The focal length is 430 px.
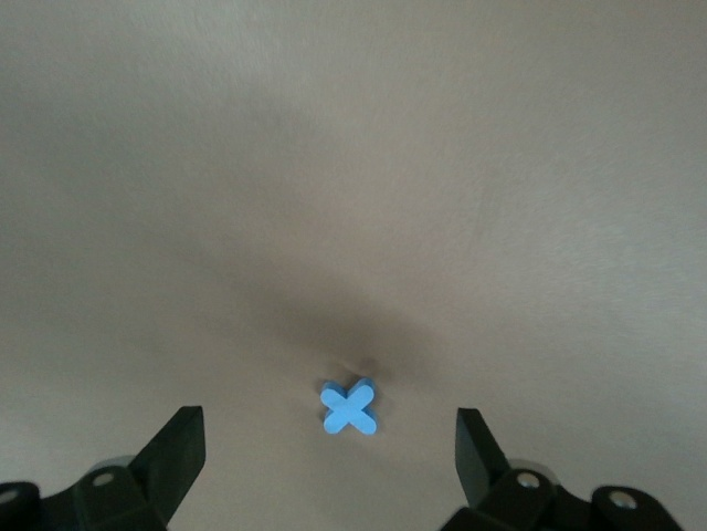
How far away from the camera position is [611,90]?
0.545ft

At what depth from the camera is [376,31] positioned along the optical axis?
17.0 centimetres

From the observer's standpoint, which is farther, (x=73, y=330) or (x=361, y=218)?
(x=73, y=330)

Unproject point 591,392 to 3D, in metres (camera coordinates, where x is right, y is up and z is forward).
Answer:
(0.104, -0.054, 0.188)

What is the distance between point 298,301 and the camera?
0.193 metres

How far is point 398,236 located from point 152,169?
0.366 feet

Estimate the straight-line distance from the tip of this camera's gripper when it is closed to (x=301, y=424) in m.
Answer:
0.044

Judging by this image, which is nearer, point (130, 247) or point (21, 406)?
point (130, 247)

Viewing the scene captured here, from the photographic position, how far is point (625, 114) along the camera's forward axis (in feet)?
0.549

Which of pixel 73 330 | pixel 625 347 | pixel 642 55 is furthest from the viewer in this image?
pixel 73 330

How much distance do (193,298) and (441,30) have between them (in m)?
0.155

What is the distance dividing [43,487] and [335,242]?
202mm

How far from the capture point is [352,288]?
189mm

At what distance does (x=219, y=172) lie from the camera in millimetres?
185

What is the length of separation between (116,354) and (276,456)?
0.092 metres

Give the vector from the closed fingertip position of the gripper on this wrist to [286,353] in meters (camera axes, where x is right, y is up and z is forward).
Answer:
(-0.022, 0.024, 0.033)

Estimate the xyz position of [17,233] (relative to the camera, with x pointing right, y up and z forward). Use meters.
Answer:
(-0.159, 0.017, 0.198)

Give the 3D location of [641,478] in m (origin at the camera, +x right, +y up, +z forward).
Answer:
(0.130, -0.095, 0.194)

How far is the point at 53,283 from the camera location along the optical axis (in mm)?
201

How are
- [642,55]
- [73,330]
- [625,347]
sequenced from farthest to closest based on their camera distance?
[73,330] > [625,347] > [642,55]

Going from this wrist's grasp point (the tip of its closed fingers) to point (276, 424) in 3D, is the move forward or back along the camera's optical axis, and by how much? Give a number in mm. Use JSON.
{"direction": "forward", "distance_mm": 40}

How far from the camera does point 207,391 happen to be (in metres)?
0.205

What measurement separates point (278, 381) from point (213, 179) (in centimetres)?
9.6

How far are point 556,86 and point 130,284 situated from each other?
0.664 feet

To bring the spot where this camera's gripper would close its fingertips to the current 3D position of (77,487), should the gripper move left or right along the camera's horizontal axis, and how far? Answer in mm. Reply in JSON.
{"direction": "left", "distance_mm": 57}

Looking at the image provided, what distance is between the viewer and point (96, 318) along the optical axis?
0.203 metres
